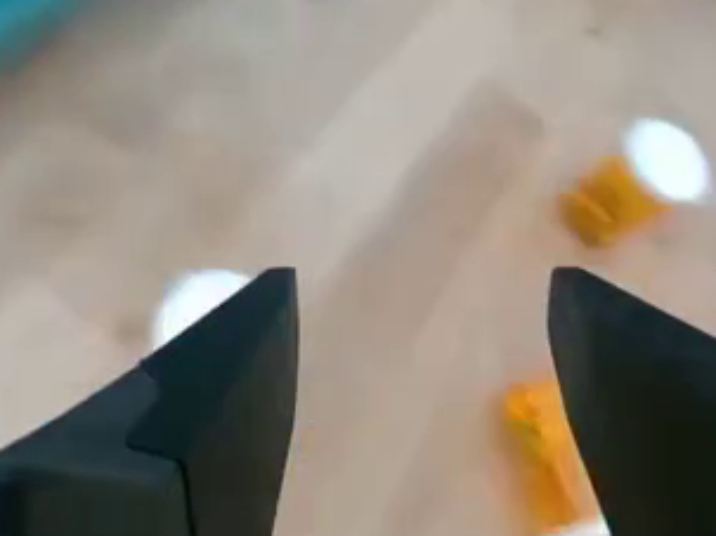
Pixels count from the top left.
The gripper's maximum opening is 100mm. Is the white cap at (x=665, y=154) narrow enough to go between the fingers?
yes
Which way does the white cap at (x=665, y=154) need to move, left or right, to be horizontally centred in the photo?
left
